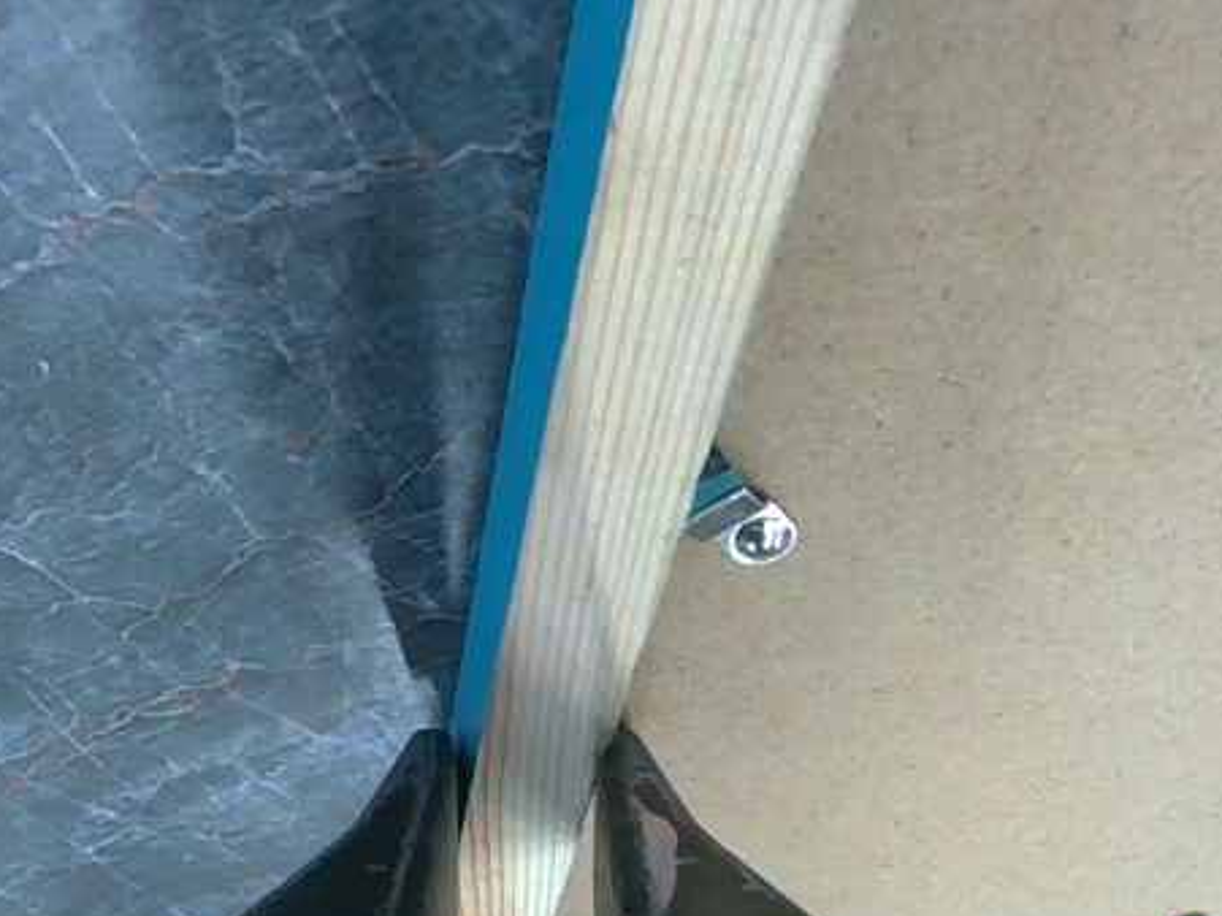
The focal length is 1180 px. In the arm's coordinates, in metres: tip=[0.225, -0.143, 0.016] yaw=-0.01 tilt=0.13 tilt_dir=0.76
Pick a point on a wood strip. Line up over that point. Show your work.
Wood strip: at (738, 33)
Spot straight below the gripper: (524, 713)
Gap right in the picture ≈ 0.017 m
Gap up in the picture ≈ 0.087 m
Picture right, in the arm's axes = (cos(yaw), sin(yaw)) = (cos(-0.01), sin(-0.01)) = (1.000, -0.010)
Picture up, in the arm's axes = (-sin(yaw), cos(yaw)) = (0.010, 1.000)
Move = gap right × picture right + gap up × picture up = 0.017 × (1.000, -0.010) + 0.087 × (0.010, 1.000) = (0.018, 0.087) m
Target = tip + move = (0.225, -0.143) + (0.018, 0.087) = (0.243, -0.056) m
Length of the move = √(0.018² + 0.087²) = 0.089 m
Lined up before the move (within 0.02 m)? 0.089 ≥ 0.02, so no
